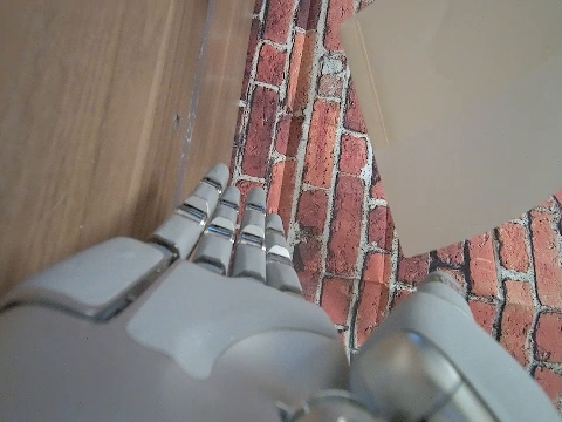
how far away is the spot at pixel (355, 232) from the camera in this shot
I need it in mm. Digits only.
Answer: 530
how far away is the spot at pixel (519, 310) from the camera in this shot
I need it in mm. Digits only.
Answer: 512
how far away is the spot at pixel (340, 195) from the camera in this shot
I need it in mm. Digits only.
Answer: 541
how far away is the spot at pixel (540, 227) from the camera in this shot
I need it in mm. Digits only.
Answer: 560
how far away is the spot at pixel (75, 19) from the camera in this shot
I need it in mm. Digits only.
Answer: 105
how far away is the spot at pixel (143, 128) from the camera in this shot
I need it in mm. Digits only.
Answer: 169
